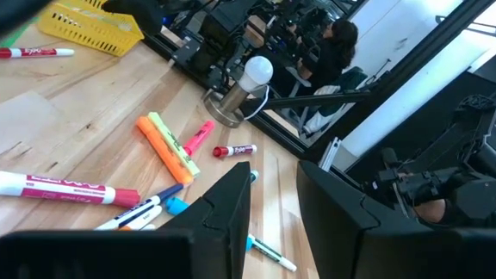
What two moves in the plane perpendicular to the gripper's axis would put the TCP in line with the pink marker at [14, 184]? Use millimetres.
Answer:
You'd move 206 mm left and 68 mm down.
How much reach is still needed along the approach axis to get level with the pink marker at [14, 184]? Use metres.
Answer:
0.101 m or so.
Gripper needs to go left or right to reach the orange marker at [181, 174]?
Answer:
left
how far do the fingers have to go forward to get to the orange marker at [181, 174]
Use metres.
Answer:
The orange marker at [181, 174]: 0.229 m.
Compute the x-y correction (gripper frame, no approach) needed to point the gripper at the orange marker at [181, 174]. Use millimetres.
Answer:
It's 103 mm left and 130 mm down.
